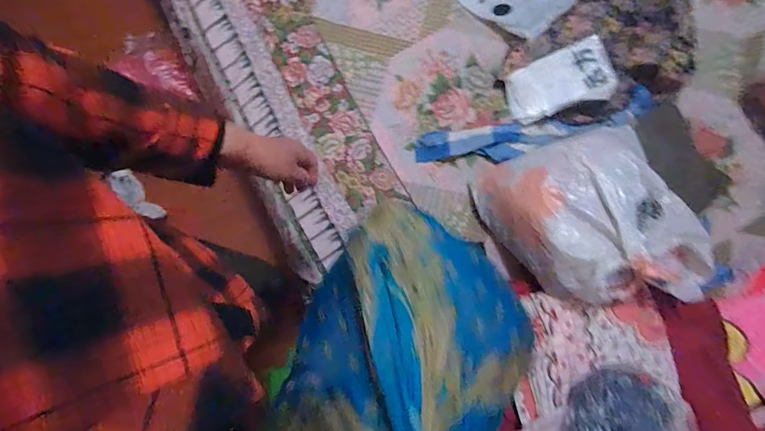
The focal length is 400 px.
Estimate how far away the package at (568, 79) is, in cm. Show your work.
Opposite edges: (508, 106), (611, 62)
Physical span ≈ 24.7 cm
Apparent span = √((611 − 508)² + (106 − 62)²) = 112 px
Distance = focal length × physical span ÷ apparent span = 400 × 24.7 ÷ 112 = 88.2 cm
